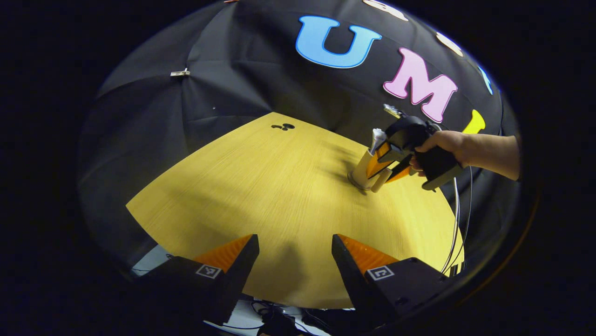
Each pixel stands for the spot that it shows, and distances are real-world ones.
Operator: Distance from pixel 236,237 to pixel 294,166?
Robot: Roughly 264 mm.
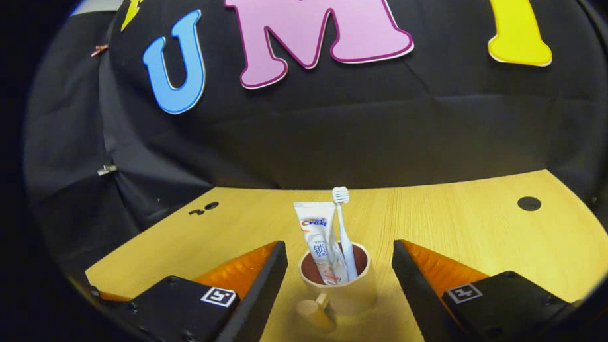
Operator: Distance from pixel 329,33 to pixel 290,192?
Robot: Roughly 459 mm.
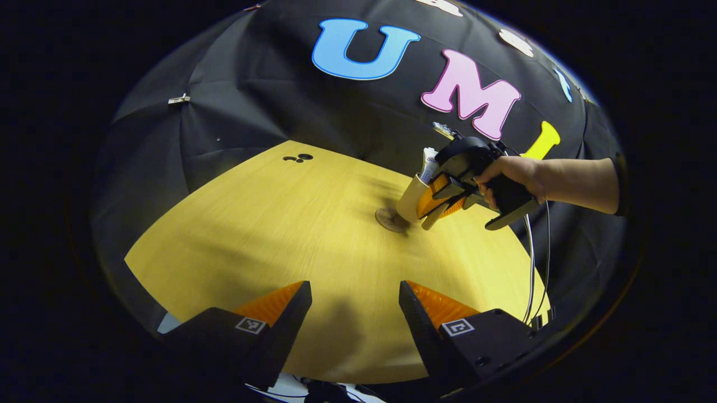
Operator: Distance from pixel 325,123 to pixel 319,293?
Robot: Roughly 618 mm.
